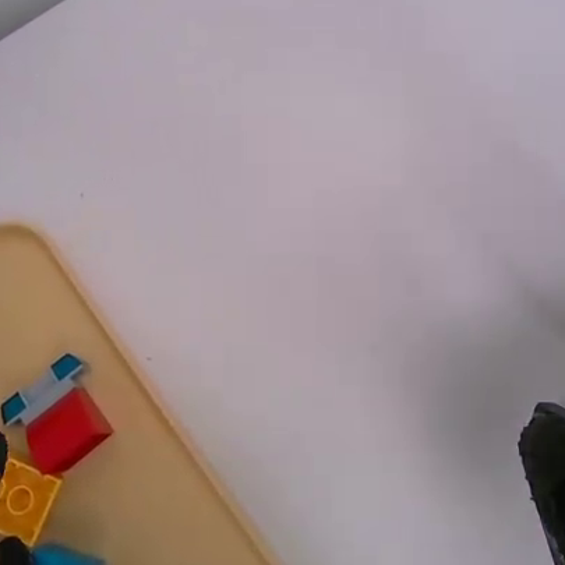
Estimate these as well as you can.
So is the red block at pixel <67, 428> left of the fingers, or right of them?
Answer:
Looks like left.
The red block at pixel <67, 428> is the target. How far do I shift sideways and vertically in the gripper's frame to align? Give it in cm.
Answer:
You'd move 9.8 centimetres left and 13.8 centimetres down.
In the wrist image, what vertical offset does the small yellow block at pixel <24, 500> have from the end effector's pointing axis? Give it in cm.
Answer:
Around 16.3 centimetres down, I think.
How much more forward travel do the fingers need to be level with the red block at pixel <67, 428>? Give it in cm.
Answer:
Looks like 13.5 centimetres.
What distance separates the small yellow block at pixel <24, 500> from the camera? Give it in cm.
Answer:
It's roughly 26.8 centimetres from the lens.
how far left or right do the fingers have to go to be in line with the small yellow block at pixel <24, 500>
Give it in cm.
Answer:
11.6 centimetres left or so.
